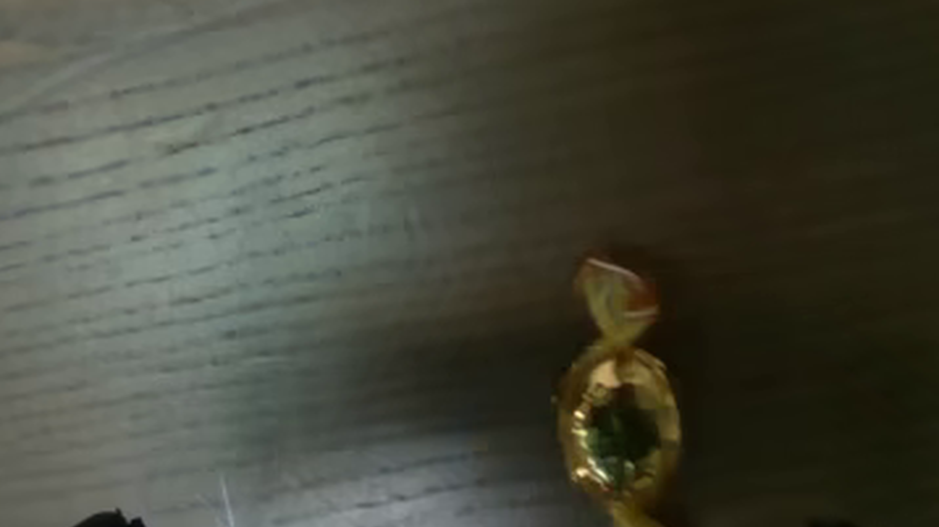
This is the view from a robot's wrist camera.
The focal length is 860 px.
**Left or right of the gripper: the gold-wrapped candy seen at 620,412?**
Going by the photo, right.

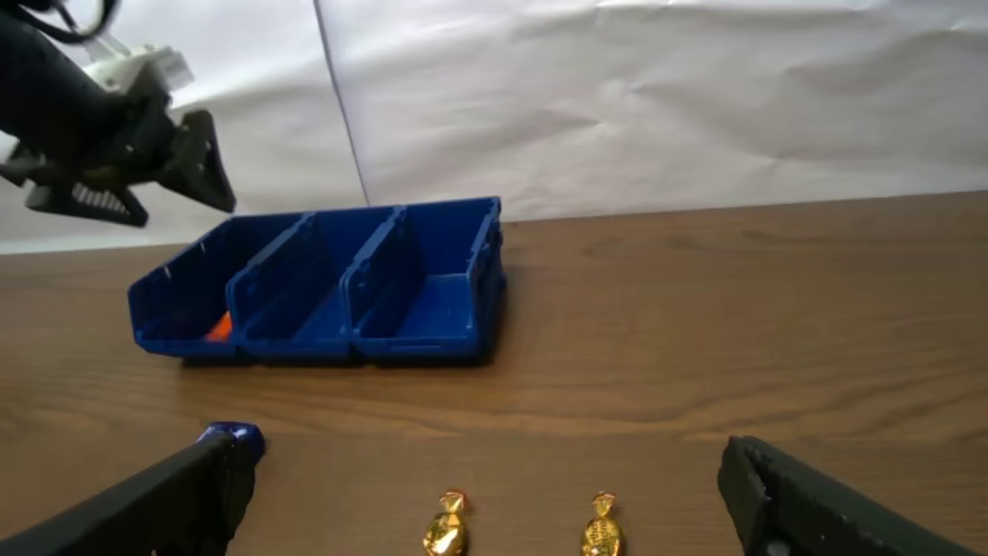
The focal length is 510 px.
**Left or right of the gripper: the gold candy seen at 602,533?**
Going by the photo, right.

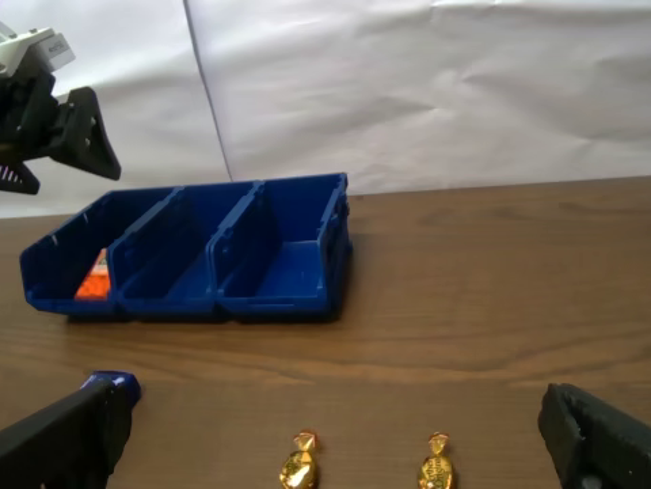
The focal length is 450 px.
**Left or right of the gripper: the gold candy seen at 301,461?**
Going by the photo, left.

